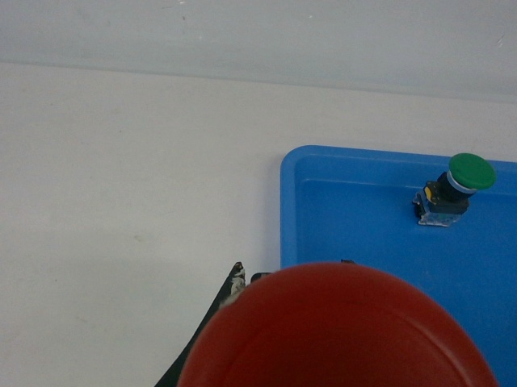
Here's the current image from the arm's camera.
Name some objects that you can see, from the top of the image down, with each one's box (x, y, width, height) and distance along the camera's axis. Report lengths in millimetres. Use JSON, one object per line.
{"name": "blue plastic tray", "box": [281, 146, 236, 241], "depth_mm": 339}
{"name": "green push button", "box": [449, 153, 47, 36], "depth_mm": 278}

